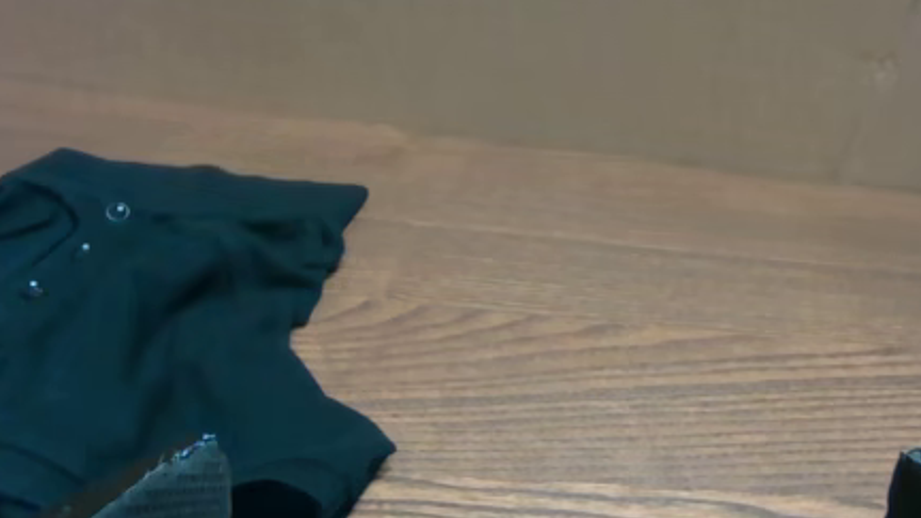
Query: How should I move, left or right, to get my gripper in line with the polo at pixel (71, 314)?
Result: Left.
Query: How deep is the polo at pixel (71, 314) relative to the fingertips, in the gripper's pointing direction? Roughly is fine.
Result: Around 0.20 m.
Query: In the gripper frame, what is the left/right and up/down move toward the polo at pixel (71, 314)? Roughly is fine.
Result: Left 0.23 m / down 0.10 m.
